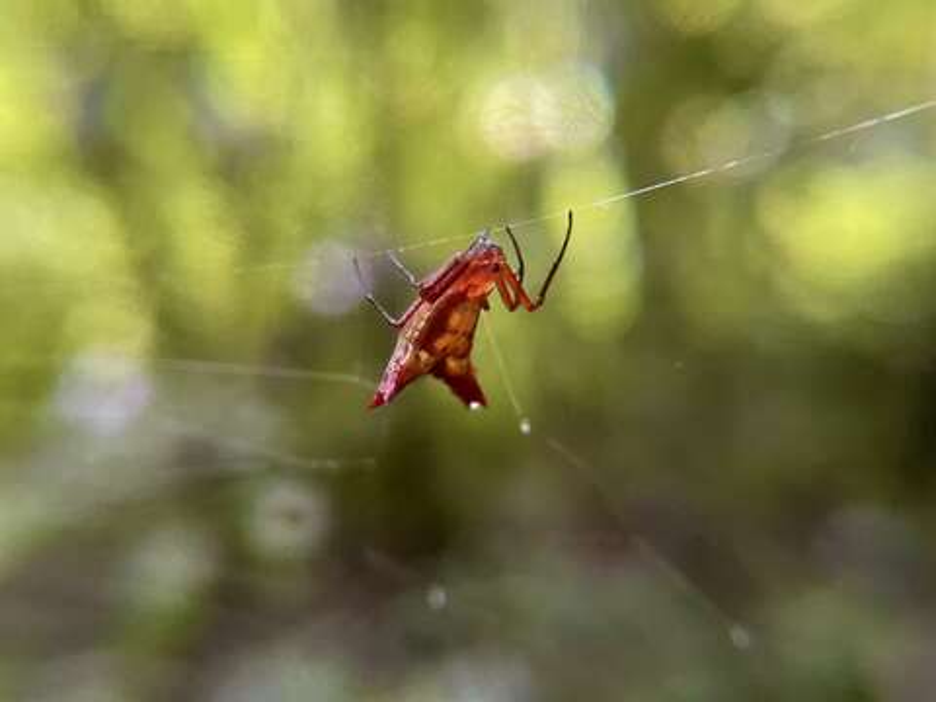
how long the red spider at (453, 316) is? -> 1.2 cm
